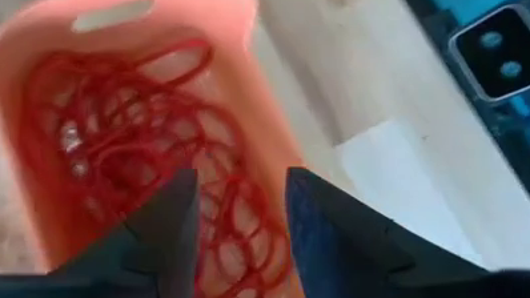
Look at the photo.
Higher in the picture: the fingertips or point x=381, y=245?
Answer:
In the picture, the fingertips appear higher than point x=381, y=245.
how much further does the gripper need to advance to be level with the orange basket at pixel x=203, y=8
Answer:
9.1 cm more.
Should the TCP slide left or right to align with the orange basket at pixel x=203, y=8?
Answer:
Easy: left.
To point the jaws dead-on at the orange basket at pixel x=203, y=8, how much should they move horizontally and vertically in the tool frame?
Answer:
It's 1.3 cm to the left and 3.5 cm up.
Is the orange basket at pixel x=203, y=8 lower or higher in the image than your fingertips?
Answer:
The orange basket at pixel x=203, y=8 is higher in the image.
